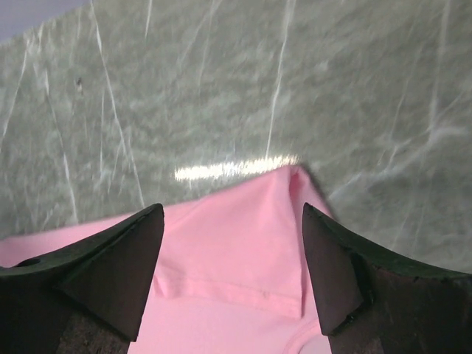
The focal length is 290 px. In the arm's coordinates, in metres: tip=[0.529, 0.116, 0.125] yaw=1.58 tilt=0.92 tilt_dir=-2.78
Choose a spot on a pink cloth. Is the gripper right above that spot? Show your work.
Pink cloth: at (230, 293)
Spot straight below the gripper: (287, 194)
Offset right in the image ≈ -0.056 m
Offset up in the image ≈ -0.096 m
Image right, in the arm's axes = (cos(yaw), sin(yaw)) = (cos(1.58), sin(1.58)) = (-0.009, 1.000)
Image up, in the arm's axes = (-sin(yaw), cos(yaw)) = (-1.000, -0.009)
Move = offset right · image right + offset up · image up = -0.056 · (-0.009, 1.000) + (-0.096) · (-1.000, -0.009) = (0.097, -0.055) m
Target = tip + move = (0.529, 0.116) + (0.097, -0.055) = (0.626, 0.061) m
Distance to move = √(0.097² + (-0.055)²) = 0.112 m
Lined up (within 0.02 m)? 0.112 ≥ 0.02, so no
